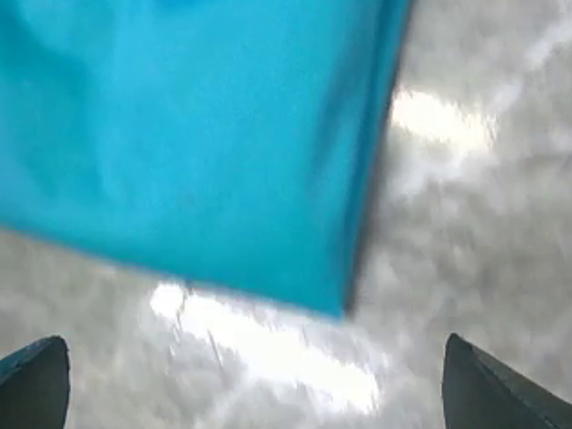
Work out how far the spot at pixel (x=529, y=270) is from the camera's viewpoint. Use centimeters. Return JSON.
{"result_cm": 22.7}
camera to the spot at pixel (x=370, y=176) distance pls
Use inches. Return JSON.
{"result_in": 9.7}
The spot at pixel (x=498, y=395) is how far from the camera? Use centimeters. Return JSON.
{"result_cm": 10.9}
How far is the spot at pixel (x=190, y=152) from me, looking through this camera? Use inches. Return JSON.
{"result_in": 9.6}
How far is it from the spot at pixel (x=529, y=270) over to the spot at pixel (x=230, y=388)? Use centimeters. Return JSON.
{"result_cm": 11.6}
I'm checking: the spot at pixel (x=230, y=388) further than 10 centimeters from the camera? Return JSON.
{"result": true}
